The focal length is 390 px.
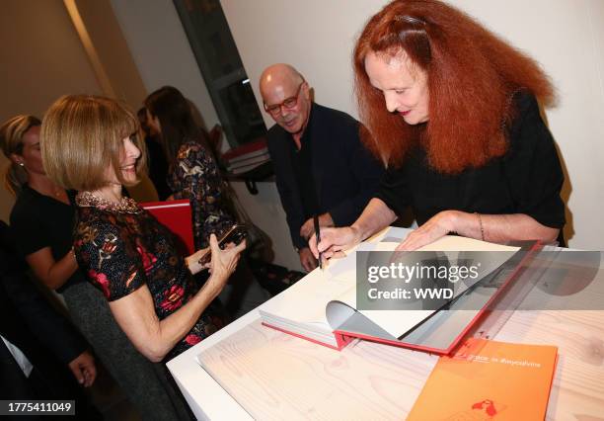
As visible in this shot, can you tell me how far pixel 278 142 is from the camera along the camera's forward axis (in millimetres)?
2223

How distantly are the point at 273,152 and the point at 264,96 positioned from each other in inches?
14.2

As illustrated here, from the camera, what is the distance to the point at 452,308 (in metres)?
0.71

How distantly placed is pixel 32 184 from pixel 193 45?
2250 millimetres

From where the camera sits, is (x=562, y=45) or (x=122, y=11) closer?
(x=562, y=45)

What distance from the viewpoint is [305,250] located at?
2.12 m

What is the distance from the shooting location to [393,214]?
4.90 ft

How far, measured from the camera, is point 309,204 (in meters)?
2.17

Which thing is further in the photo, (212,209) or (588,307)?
(212,209)

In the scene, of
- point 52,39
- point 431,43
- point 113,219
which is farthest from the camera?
point 52,39

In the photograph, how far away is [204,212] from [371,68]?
52.3 inches

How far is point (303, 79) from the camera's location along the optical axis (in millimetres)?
1977

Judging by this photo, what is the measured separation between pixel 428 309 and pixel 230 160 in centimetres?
292

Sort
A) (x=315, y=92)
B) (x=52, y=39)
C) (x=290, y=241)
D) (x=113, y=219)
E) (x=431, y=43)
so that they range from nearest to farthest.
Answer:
1. (x=431, y=43)
2. (x=113, y=219)
3. (x=315, y=92)
4. (x=290, y=241)
5. (x=52, y=39)

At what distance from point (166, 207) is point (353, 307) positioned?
1.02 metres

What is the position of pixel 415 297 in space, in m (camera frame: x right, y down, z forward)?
(0.21, 0.16, 0.73)

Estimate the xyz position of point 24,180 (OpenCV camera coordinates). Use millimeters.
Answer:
(-1551, -168, 2182)

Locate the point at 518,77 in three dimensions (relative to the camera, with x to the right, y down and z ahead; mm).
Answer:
(593, -364, 1070)

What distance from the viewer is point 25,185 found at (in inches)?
78.8

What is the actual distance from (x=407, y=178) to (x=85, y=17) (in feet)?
14.3

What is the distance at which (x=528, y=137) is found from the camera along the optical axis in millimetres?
1028

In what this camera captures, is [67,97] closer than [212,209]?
Yes

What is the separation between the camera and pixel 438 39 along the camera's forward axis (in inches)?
39.4
